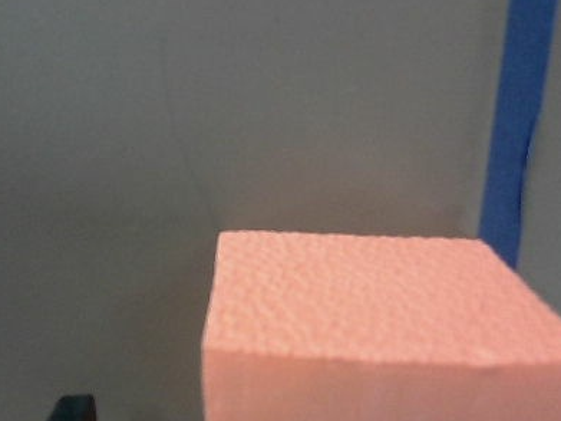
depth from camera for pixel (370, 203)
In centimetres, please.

15.7 cm

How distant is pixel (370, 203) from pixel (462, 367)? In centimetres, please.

6.4 cm

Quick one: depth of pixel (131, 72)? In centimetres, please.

14.7 cm

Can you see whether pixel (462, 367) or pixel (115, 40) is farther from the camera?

pixel (115, 40)

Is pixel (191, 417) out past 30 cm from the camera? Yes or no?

no

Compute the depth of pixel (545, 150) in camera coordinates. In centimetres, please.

15.5 cm

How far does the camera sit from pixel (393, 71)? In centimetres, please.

14.9 cm

